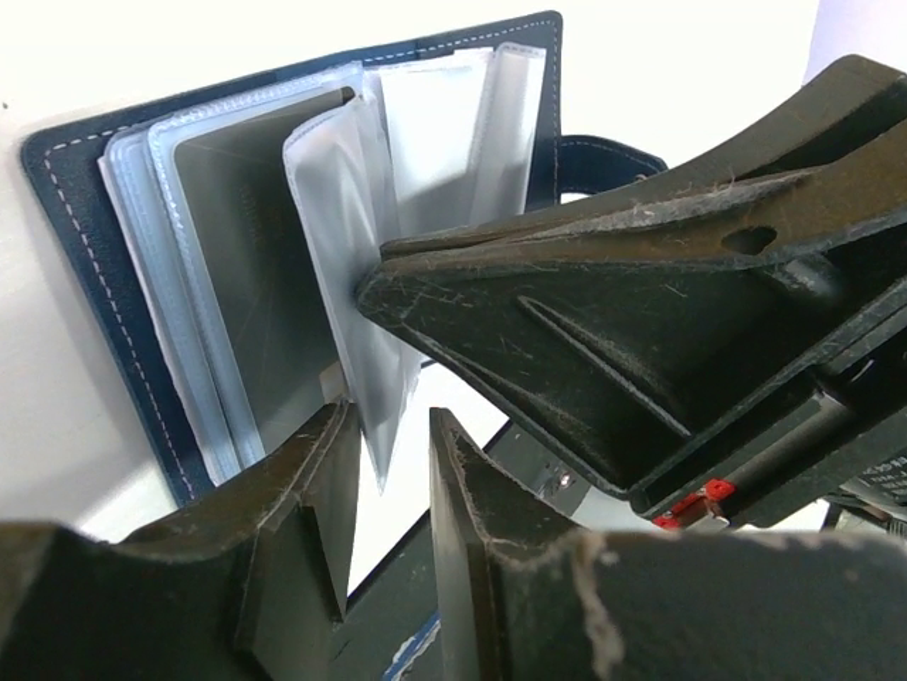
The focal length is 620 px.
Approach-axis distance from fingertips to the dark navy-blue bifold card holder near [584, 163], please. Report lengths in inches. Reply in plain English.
Along where the gripper points, the separation between its tips and the dark navy-blue bifold card holder near [584, 163] is 4.5 inches.
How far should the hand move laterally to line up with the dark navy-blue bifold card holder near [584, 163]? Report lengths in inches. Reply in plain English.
The TCP must translate sideways to align with the dark navy-blue bifold card holder near [584, 163], by 2.7 inches right.
